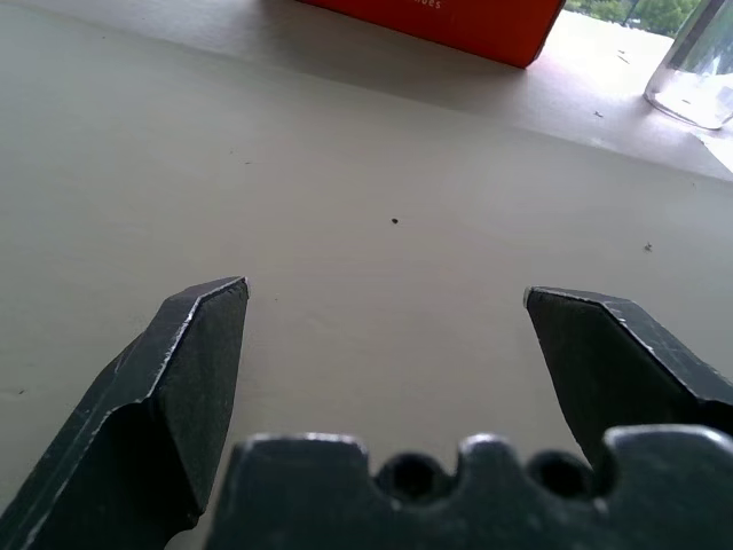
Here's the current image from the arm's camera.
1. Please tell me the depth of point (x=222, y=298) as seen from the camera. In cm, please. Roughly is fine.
Its depth is about 8 cm.
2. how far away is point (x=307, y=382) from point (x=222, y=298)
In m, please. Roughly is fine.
That's roughly 0.03 m.
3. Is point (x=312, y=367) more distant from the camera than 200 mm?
No.
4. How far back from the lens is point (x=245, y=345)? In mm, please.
Point (x=245, y=345) sits about 107 mm away.
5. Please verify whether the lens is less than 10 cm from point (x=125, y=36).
No.
